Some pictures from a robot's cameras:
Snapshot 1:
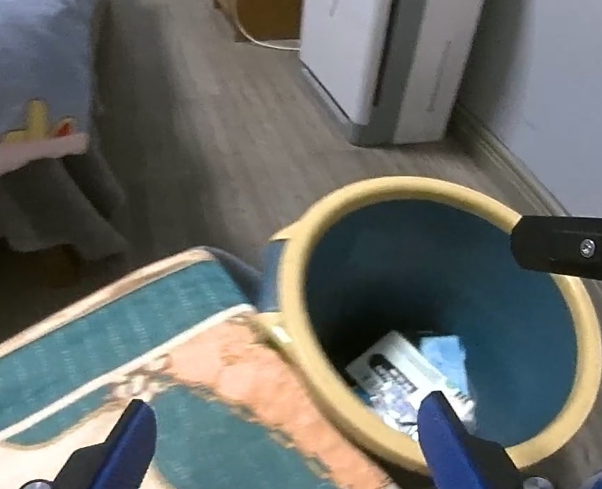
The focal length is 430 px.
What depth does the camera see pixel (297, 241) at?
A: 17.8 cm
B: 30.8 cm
B

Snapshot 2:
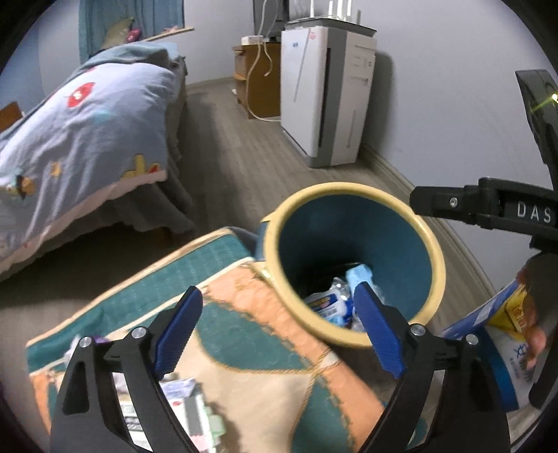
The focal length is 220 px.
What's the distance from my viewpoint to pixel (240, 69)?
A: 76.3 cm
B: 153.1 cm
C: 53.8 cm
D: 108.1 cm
D

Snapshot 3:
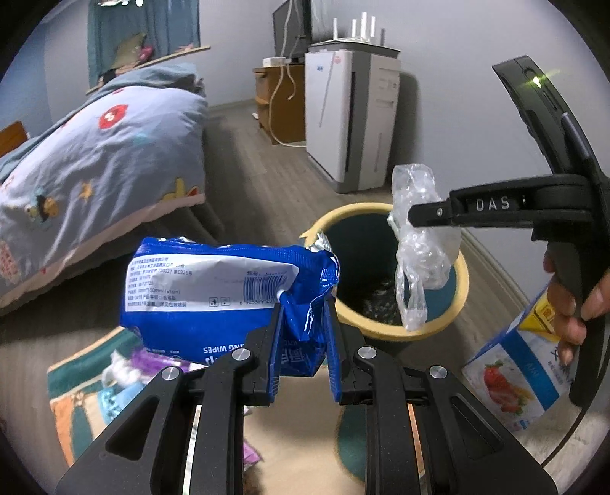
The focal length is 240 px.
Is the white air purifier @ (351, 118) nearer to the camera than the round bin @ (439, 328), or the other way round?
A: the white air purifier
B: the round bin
B

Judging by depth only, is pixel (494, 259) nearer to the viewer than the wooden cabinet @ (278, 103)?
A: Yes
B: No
A

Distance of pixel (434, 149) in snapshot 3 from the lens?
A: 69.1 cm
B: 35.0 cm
A

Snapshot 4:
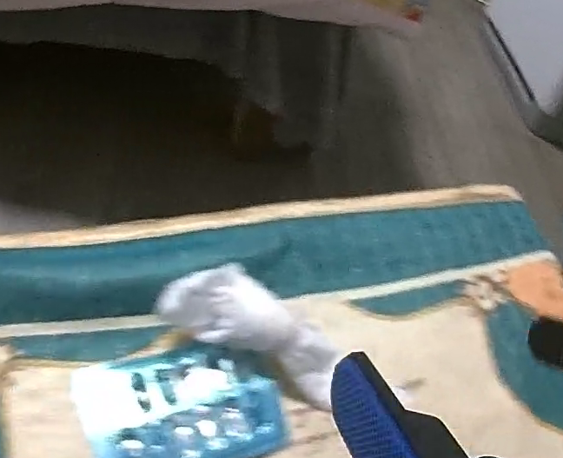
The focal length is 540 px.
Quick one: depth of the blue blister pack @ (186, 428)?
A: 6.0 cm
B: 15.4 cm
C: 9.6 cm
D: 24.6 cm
D

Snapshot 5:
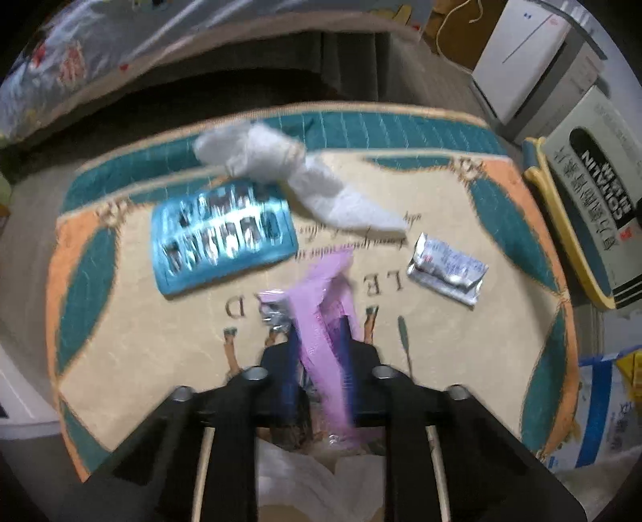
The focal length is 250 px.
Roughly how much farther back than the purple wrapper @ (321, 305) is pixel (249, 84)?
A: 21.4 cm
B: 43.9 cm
B

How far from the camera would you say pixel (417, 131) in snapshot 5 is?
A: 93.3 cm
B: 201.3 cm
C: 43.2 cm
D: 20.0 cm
D

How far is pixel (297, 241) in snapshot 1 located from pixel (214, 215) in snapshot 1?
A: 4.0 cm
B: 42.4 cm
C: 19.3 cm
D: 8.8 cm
B

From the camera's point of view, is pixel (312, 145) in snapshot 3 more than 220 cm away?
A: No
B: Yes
A

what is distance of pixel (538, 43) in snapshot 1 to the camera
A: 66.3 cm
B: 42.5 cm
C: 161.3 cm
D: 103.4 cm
A

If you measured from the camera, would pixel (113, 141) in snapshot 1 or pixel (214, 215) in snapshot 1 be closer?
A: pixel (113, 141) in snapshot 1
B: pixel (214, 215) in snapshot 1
B

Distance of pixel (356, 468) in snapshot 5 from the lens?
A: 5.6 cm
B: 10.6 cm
B

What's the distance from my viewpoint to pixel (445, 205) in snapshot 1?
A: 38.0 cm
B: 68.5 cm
A

